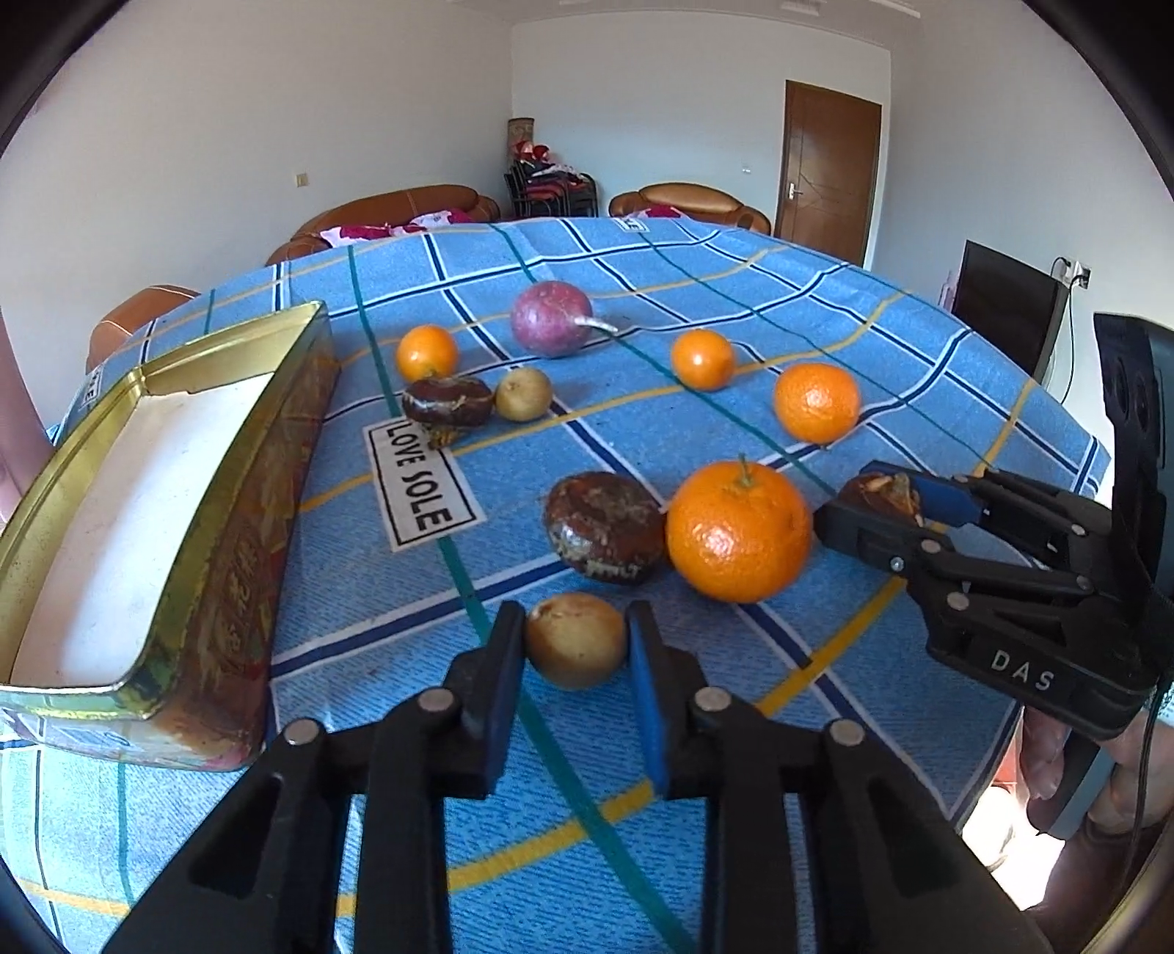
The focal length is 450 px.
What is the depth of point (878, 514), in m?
0.127
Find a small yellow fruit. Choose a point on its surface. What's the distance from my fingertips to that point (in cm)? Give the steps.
Where the fingertips would meet: at (573, 618), depth: about 13.1 cm
Small yellow fruit: at (577, 640), depth: about 10.1 cm
Ahead = object depth - fingertip depth = 10.1 - 13.1 = -3.0 cm
Right of the fingertips: about 0.1 cm
Down from the fingertips: about -0.2 cm
Total distance = sqrt(ahead^2 + right^2 + down^2) = sqrt((-3.0)^2 + 0.1^2 + (-0.2)^2) = 3.0 cm
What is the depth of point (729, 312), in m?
0.346
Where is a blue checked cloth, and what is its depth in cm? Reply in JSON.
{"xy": [844, 309], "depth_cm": 32.8}
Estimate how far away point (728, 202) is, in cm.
288.5
